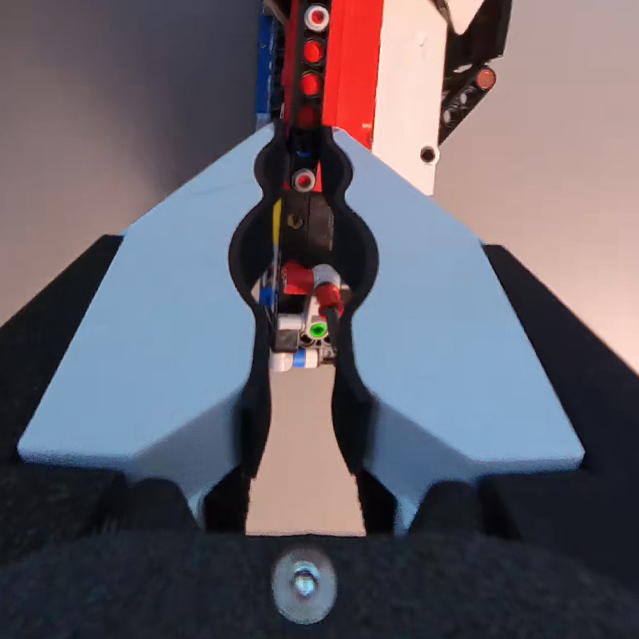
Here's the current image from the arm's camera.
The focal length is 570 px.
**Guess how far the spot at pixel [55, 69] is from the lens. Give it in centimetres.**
25.6 centimetres

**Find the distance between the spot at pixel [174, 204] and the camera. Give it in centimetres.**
10.1 centimetres

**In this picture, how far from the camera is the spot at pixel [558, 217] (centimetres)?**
25.6 centimetres

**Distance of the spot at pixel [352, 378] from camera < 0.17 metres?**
yep

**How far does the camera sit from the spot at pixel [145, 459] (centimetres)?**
6.8 centimetres

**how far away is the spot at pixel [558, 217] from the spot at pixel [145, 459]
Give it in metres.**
0.235 metres

